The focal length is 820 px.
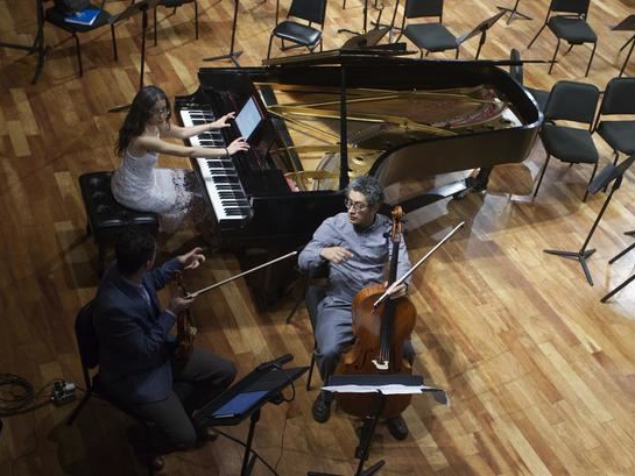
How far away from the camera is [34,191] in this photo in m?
5.52

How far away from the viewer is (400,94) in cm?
540

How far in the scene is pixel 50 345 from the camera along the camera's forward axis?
4.53 m

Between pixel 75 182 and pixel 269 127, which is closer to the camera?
pixel 269 127

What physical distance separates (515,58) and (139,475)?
4056 mm

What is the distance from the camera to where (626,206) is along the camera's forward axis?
244 inches

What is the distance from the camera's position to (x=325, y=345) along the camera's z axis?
4098mm

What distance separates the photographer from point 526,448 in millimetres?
4374

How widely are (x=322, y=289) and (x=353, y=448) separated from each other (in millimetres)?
844

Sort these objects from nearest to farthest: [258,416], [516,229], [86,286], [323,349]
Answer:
[258,416] < [323,349] < [86,286] < [516,229]

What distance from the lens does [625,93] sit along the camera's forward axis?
20.6 ft

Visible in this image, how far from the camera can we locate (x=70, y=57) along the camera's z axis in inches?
272

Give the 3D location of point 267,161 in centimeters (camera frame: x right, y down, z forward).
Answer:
(-28, -43, 463)

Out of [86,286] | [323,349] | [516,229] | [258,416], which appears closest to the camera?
[258,416]

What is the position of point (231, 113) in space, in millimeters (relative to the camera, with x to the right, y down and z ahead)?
(-508, -735, 4854)

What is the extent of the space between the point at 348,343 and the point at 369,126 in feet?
5.12

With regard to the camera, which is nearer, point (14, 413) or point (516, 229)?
point (14, 413)

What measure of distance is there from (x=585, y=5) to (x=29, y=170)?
5.17 m

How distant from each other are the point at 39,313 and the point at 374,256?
1975mm

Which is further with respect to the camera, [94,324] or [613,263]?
[613,263]

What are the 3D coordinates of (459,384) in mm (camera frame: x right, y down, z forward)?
(808, 835, 4676)

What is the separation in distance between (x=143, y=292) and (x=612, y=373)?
2.87 metres

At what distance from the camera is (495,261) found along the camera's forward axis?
554 cm
